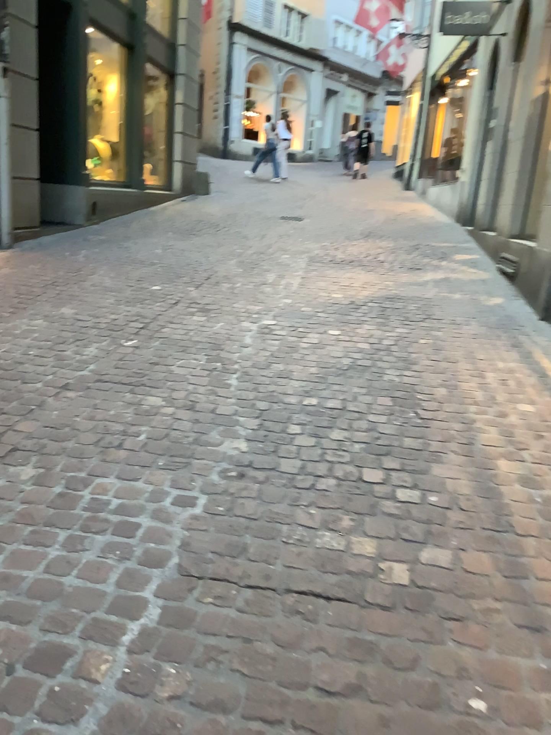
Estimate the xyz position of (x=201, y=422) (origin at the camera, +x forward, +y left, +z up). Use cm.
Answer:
(267, 32, -27)

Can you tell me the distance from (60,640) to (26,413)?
1364mm

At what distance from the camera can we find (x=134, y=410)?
2.73 metres

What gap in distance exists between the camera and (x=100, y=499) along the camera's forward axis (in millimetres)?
2051

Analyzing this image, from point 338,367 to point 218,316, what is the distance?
1.18 metres

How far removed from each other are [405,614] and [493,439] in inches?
48.3

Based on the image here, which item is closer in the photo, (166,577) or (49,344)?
(166,577)

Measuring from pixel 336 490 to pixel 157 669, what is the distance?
95 cm

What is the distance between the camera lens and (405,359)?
358cm

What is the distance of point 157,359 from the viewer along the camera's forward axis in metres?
3.37

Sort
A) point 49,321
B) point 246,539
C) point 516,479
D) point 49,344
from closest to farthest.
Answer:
point 246,539, point 516,479, point 49,344, point 49,321

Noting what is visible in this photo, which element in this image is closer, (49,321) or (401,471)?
(401,471)

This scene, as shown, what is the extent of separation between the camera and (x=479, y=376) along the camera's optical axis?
336cm

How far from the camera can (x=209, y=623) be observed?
155 cm

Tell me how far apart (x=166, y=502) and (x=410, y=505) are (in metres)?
0.84

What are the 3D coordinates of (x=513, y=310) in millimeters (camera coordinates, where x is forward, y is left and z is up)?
(4879, -1912, 394)

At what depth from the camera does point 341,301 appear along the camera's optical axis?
4.77 m

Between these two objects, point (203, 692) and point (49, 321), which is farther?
point (49, 321)

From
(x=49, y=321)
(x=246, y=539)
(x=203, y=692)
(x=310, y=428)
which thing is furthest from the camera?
(x=49, y=321)

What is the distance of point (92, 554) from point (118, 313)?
8.55 ft

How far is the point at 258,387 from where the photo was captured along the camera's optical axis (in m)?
3.08

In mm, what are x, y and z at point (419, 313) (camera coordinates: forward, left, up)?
(4559, -1079, 347)

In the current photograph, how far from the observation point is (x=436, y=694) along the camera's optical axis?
1.38 metres
